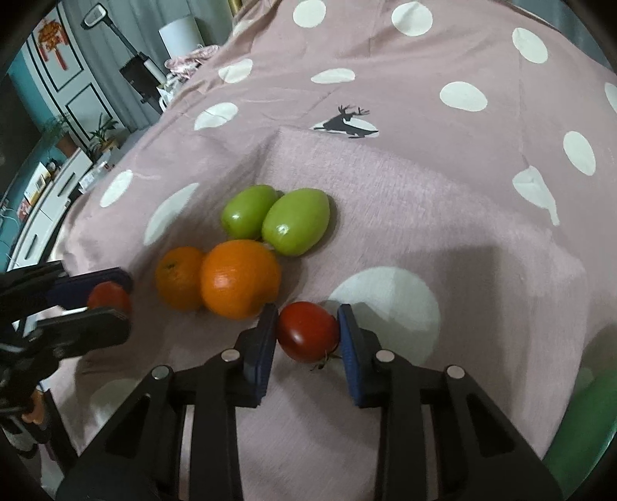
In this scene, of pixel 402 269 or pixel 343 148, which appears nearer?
pixel 402 269

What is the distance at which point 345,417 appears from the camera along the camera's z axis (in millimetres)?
101

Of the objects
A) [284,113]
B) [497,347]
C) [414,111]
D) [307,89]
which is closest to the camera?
[497,347]

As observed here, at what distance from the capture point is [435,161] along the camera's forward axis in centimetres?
17.3

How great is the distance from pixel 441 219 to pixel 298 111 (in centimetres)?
21.2

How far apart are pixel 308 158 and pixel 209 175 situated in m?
0.084

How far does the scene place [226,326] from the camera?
14.0 cm

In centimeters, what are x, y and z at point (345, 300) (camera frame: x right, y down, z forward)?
(2.1, 2.9, 13.6)

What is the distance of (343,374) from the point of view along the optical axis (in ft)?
0.375

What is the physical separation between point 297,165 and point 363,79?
0.787ft

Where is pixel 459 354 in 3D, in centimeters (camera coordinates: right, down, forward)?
(8.1, 5.5, 10.0)

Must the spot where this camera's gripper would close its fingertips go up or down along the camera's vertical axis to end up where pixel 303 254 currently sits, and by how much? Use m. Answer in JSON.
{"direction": "up", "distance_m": 0.035}

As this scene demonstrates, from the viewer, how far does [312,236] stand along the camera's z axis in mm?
140

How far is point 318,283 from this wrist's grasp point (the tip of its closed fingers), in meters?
0.024

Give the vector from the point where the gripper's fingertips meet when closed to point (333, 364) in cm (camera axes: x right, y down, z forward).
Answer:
(1.2, 2.5, -1.1)

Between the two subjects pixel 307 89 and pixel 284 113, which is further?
pixel 307 89

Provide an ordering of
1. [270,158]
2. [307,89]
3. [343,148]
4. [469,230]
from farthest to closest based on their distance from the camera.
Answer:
[307,89] → [270,158] → [343,148] → [469,230]

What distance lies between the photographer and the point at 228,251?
11.8cm

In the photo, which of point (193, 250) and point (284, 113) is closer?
point (193, 250)

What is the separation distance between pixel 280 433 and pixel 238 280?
0.291 ft

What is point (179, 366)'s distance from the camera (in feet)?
0.424

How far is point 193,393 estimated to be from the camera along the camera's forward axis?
2.42 inches

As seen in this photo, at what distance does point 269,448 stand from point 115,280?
0.123m

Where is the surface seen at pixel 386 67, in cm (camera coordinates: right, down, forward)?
(12.0, -28.9, 27.3)

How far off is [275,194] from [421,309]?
4.73 inches

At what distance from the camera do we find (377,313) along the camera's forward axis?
127 mm

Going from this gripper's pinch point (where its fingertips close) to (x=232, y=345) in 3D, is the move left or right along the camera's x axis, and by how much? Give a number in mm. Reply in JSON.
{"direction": "left", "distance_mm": 49}
